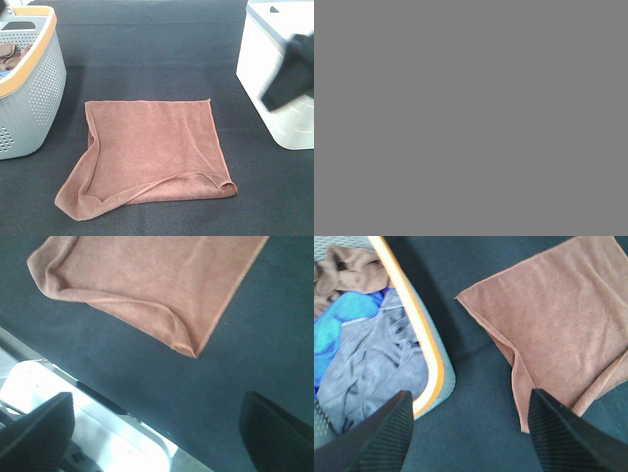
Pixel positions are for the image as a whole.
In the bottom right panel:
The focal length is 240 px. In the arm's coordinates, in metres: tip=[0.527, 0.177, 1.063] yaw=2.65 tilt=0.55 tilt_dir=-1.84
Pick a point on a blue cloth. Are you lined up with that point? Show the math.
Blue cloth: at (341, 319)
Going straight down, the gripper lands at: (489, 391)
Offset right in the image: about -0.260 m
Offset up in the image: about 0.122 m
Image right, in the arm's axes = (cos(yaw), sin(yaw)) = (cos(2.65), sin(2.65)) = (-0.882, 0.472)
Image up, in the arm's axes = (-sin(yaw), cos(yaw)) = (-0.472, -0.882)
Move = offset right * image right + offset up * image up = -0.260 * (-0.882, 0.472) + 0.122 * (-0.472, -0.882) = (0.172, -0.230) m
Goal = tip + move = (0.527, 0.177) + (0.172, -0.230) = (0.699, -0.053) m
Length of the move = sqrt(0.172^2 + (-0.230)^2) = 0.287 m
Lined up (within 0.02 m)? 0.287 >= 0.02, so no
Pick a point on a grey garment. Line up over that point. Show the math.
Grey garment: at (377, 358)
Going straight down, the gripper lands at: (489, 391)
Offset right in the image: about -0.179 m
Offset up in the image: about 0.051 m
Image right, in the arm's axes = (cos(yaw), sin(yaw)) = (cos(2.65), sin(2.65)) = (-0.882, 0.472)
Image up, in the arm's axes = (-sin(yaw), cos(yaw)) = (-0.472, -0.882)
Move = offset right * image right + offset up * image up = -0.179 * (-0.882, 0.472) + 0.051 * (-0.472, -0.882) = (0.134, -0.129) m
Goal = tip + move = (0.527, 0.177) + (0.134, -0.129) = (0.661, 0.048) m
Length of the move = sqrt(0.134^2 + (-0.129)^2) = 0.186 m
Lined up already (within 0.02 m)? 0.186 >= 0.02, so no
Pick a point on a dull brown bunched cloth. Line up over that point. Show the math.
Dull brown bunched cloth: at (351, 267)
Going straight down, the gripper lands at: (489, 391)
Offset right in the image: about -0.257 m
Offset up in the image: about 0.223 m
Image right, in the arm's axes = (cos(yaw), sin(yaw)) = (cos(2.65), sin(2.65)) = (-0.882, 0.472)
Image up, in the arm's axes = (-sin(yaw), cos(yaw)) = (-0.472, -0.882)
Move = offset right * image right + offset up * image up = -0.257 * (-0.882, 0.472) + 0.223 * (-0.472, -0.882) = (0.121, -0.318) m
Goal = tip + move = (0.527, 0.177) + (0.121, -0.318) = (0.648, -0.141) m
Length of the move = sqrt(0.121^2 + (-0.318)^2) = 0.340 m
Lined up already (within 0.02 m)? 0.340 >= 0.02, so no
